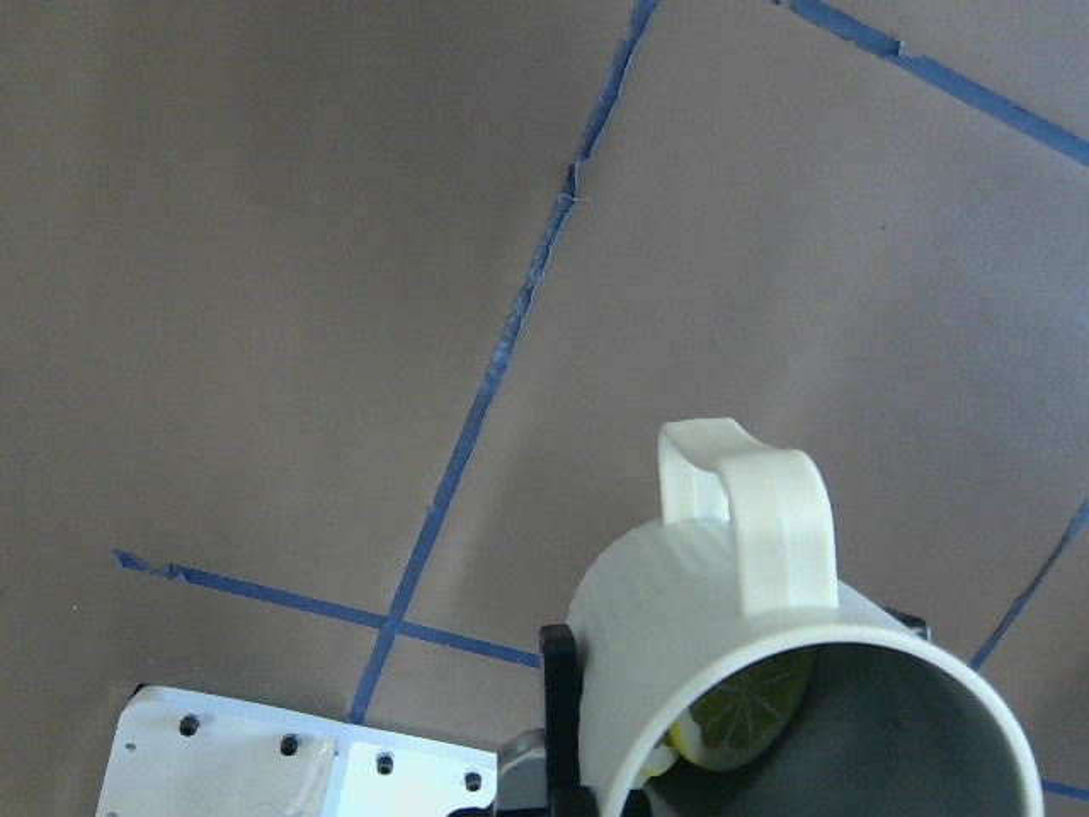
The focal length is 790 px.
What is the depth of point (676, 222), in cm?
40.5
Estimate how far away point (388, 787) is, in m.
0.52
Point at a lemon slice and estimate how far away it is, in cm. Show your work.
Position in the image: (746, 710)
Edges: (689, 760), (813, 654)
Size in the image = sqrt((813 - 689)**2 + (760 - 654)**2) = 163 px
Real size ~ 4.3 cm
Depth = focal length * real size / size in the image = 790 * 4.3 / 163 = 20.8 cm
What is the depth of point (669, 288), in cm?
41.8
